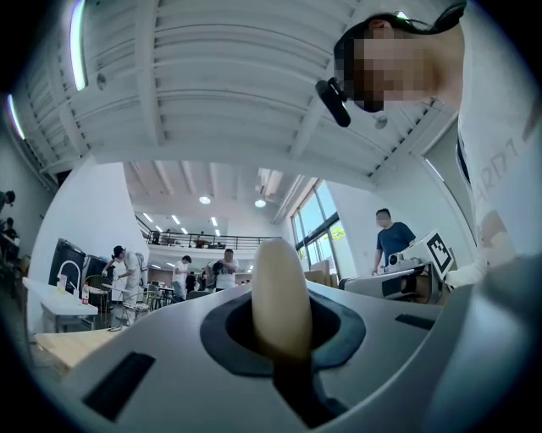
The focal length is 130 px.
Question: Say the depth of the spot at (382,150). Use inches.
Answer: 68.7in

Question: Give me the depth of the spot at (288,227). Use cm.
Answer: 687.3cm

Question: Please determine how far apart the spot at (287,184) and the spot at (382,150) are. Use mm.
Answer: 4436mm

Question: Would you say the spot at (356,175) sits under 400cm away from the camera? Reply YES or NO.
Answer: YES

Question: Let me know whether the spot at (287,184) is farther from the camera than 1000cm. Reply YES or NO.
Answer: NO

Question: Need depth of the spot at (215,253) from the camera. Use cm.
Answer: 593.0cm

